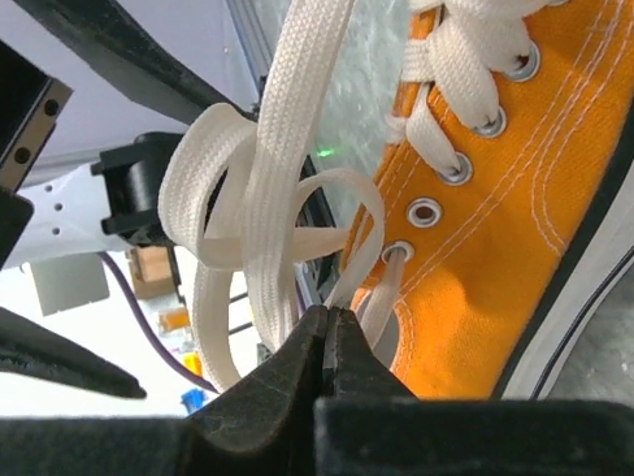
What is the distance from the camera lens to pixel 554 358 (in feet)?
0.562

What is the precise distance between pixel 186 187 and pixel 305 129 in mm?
30

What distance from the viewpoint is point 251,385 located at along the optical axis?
92 mm

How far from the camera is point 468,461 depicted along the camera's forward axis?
0.102ft

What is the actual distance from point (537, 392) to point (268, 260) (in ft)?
0.373

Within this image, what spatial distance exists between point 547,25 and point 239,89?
618 mm

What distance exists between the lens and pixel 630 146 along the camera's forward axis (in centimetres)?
10.6

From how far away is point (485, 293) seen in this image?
0.500ft

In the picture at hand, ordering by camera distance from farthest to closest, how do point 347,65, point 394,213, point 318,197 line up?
point 318,197 → point 347,65 → point 394,213

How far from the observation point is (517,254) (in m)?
0.137

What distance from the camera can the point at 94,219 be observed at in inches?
17.20

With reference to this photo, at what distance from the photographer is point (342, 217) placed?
41.3 cm

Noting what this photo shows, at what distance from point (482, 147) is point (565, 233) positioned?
28 mm

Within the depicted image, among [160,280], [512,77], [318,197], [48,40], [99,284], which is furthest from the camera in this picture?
[160,280]

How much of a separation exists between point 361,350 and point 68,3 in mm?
123

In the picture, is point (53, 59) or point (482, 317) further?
point (53, 59)

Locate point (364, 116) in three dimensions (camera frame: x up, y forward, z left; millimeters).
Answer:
(69, 319, -27)

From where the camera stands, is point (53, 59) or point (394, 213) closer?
point (394, 213)

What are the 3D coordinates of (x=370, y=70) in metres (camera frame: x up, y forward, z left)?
(0.088, 0.296, -0.029)

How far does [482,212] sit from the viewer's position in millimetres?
142

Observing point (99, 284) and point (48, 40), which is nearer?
point (48, 40)

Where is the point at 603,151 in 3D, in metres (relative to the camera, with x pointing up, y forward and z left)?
(0.017, 0.109, -0.058)

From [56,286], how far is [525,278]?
1079mm
